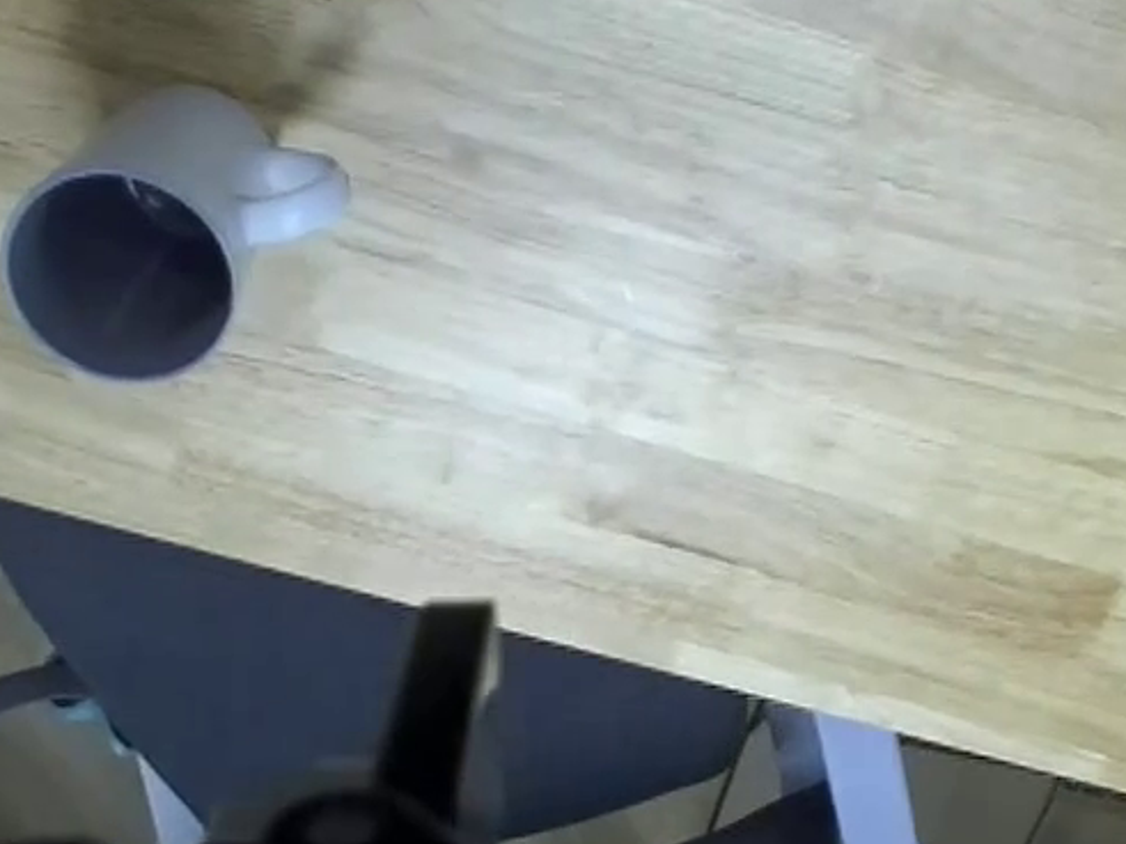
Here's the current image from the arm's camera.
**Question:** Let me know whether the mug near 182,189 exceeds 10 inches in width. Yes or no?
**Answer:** No

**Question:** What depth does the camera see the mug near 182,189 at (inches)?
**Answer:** Depth: 23.1 inches.

